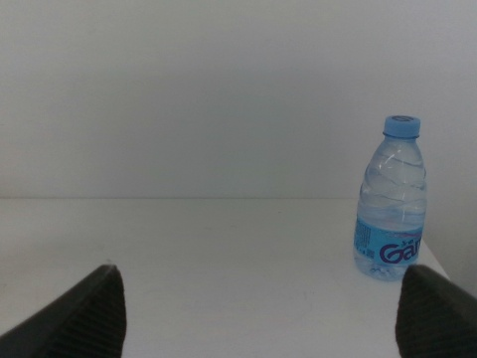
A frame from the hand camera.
Please estimate how far the bottle at (392, 202) lies ahead of the gripper tips along its pointing axis.
[A] 60.7 centimetres [B] 15.0 centimetres [C] 30.2 centimetres [D] 121.9 centimetres
[C]
Relative to the hand, does the bottle at (392, 202) fall on the left or right?
[A] left [B] right
[B]
